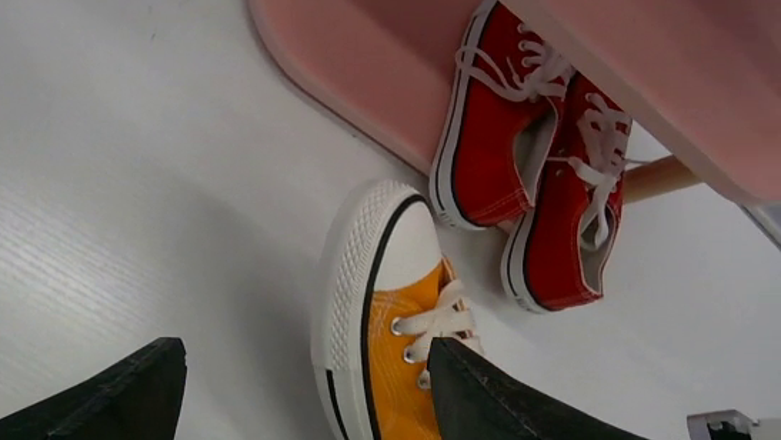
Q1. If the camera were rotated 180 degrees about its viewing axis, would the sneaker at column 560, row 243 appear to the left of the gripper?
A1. yes

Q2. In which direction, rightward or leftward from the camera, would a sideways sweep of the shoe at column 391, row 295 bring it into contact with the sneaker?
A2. rightward

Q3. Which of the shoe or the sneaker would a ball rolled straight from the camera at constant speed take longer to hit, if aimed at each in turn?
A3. the sneaker

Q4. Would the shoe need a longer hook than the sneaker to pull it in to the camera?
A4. no

